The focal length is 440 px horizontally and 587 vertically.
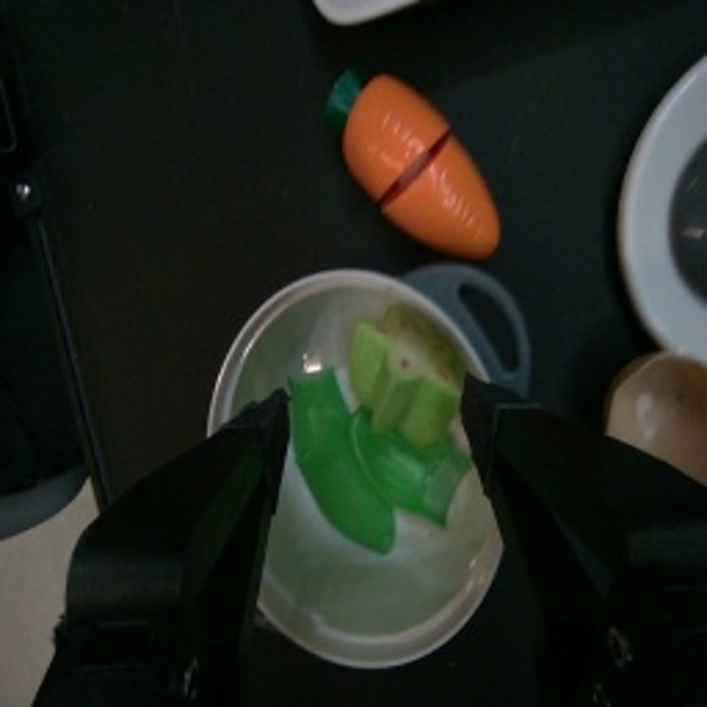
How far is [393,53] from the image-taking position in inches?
8.76

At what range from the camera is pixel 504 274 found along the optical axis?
0.727 ft

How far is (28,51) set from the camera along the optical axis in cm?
26.5
